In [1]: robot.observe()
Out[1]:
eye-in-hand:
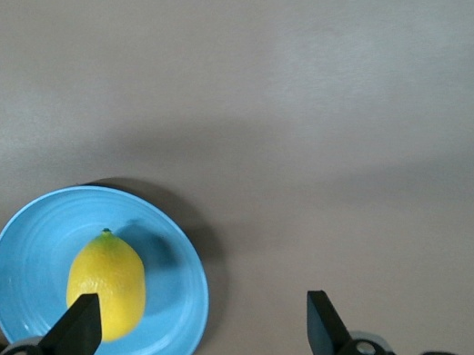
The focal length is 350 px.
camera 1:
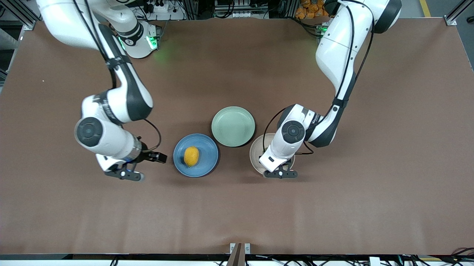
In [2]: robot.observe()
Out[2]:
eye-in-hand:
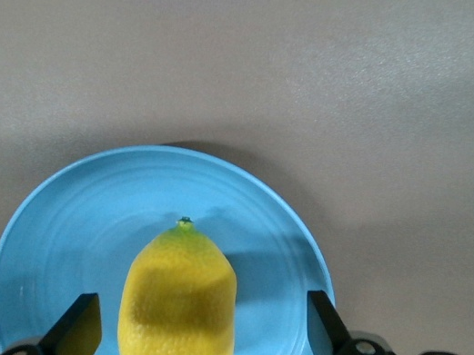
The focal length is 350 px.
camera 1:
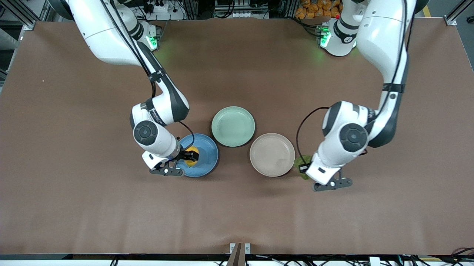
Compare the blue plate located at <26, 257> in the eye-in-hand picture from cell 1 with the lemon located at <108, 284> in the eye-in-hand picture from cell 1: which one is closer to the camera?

The lemon.

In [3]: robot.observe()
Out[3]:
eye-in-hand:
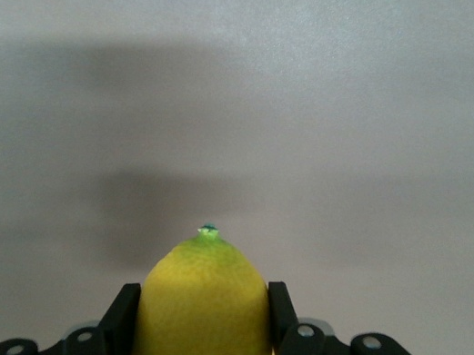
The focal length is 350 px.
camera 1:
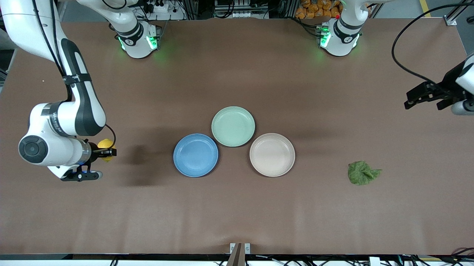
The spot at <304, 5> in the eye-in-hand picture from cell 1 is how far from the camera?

0.279 m.

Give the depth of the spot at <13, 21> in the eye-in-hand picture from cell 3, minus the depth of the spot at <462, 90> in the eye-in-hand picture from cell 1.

-0.062 m.

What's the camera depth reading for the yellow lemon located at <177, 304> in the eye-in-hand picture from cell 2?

0.157 m.

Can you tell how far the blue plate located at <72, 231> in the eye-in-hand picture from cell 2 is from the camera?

0.206 m.

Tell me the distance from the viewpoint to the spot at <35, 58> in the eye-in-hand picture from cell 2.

0.203 m.

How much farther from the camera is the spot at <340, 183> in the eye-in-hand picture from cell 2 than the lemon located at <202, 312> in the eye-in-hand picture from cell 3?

0.081 m.

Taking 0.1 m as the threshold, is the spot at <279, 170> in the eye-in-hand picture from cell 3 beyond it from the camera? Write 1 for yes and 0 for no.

1

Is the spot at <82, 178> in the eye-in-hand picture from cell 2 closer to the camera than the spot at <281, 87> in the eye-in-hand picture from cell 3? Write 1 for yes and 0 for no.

1

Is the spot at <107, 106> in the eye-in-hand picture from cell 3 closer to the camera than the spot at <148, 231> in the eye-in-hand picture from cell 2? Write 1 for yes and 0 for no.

0

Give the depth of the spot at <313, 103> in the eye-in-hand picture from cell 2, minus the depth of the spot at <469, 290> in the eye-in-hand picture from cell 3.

-0.126 m.

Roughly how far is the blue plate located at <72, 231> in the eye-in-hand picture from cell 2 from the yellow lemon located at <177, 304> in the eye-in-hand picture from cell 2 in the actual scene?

0.090 m.

